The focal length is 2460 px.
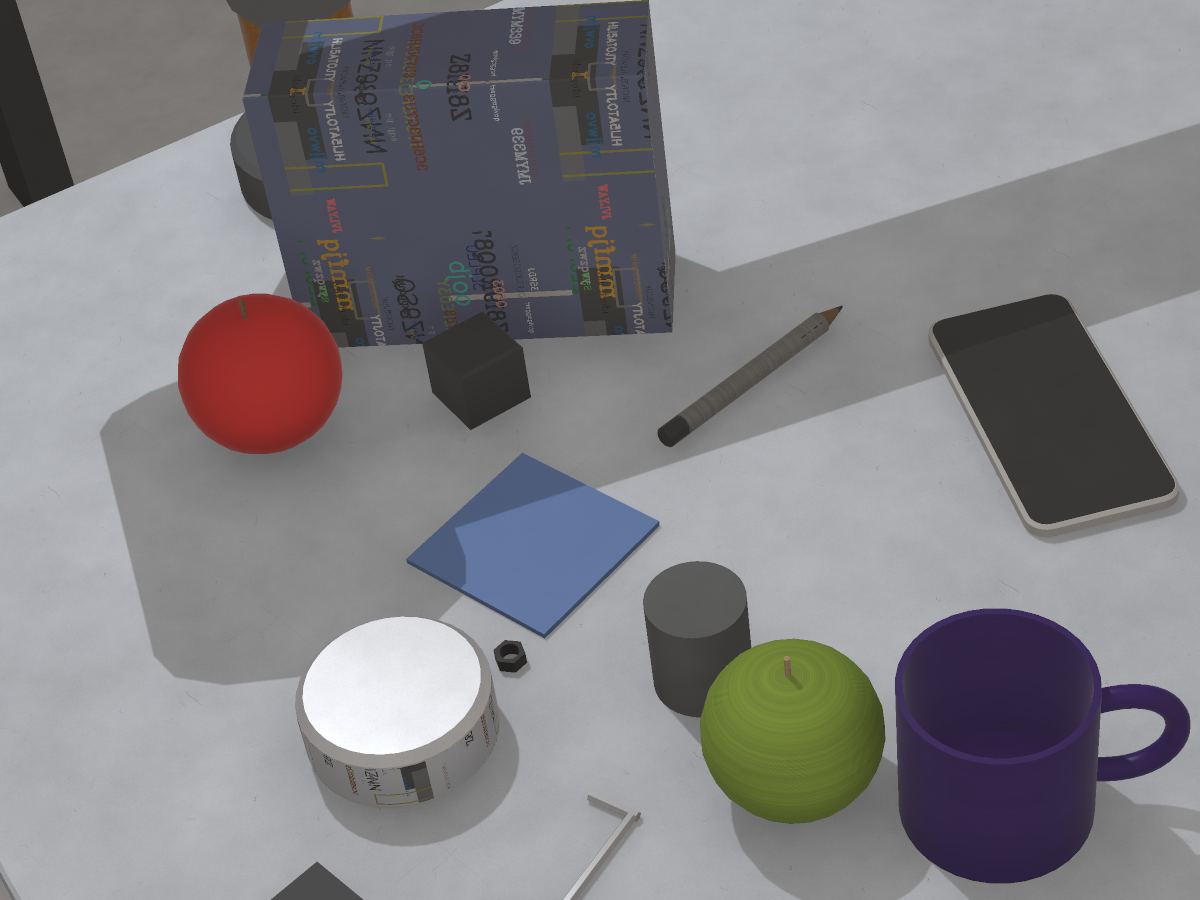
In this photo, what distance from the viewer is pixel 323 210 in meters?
1.204

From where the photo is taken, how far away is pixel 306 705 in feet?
3.438

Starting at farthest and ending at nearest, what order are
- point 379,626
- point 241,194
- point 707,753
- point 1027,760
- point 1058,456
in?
point 241,194, point 1058,456, point 379,626, point 707,753, point 1027,760

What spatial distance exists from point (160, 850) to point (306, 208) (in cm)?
33.2

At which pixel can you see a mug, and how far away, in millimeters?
(1010,712), 1031 millimeters

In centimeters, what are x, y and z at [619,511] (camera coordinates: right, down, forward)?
(0.9, 2.9, 115.7)

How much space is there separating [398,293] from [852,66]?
12.71 inches

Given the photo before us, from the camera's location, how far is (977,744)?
1.035 meters

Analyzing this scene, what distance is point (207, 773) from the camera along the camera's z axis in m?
1.072

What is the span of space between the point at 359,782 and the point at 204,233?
42.3 cm

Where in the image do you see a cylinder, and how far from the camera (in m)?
(694, 630), 1.033 m

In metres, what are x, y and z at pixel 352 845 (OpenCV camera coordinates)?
(-0.104, 0.166, 1.036)

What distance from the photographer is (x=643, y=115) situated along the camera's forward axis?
3.788 ft

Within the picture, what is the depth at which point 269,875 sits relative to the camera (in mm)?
1029

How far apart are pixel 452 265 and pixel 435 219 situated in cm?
3.0

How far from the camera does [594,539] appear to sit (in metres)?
1.146

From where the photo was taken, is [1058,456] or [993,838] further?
[1058,456]

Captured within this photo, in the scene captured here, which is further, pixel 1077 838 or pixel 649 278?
pixel 649 278

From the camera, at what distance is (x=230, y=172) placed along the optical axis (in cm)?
138.6
